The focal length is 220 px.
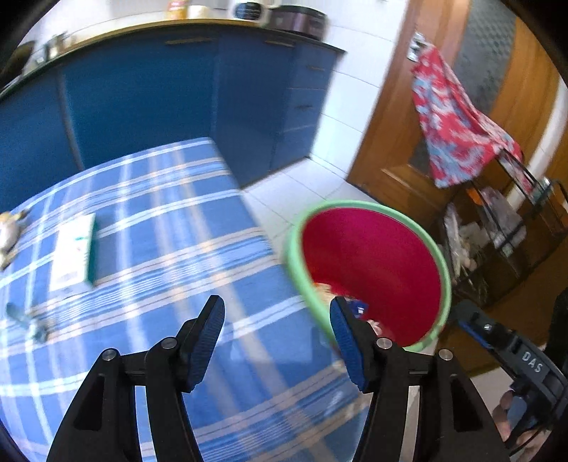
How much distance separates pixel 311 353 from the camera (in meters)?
0.159

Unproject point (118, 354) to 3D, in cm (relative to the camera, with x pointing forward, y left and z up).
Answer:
(6.1, 6.4, -4.4)

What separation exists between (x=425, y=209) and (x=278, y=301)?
47.47 inches

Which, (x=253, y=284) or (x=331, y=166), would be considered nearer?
(x=253, y=284)

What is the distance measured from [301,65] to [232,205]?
3.043 feet

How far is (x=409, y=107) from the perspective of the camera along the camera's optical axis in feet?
2.581

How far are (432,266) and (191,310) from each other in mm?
332

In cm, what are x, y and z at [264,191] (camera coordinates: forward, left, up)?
(112.1, 7.6, 26.6)

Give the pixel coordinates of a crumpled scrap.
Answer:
(9, 236)

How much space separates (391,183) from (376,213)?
95.7cm

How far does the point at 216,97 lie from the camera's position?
0.602m

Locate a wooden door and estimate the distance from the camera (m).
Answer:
(398,141), 0.943 m

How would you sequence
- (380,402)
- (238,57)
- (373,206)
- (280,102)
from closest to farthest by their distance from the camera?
(380,402) → (373,206) → (238,57) → (280,102)

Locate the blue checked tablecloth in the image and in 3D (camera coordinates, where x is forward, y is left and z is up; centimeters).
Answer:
(160, 220), at (21.4, 13.0, 2.4)

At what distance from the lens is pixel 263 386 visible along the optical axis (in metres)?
0.137

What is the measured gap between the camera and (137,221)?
8.16 inches

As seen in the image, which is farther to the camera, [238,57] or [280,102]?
[280,102]

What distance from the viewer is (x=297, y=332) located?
0.168 metres

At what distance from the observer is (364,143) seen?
1.080m

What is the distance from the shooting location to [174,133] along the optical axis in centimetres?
57.9
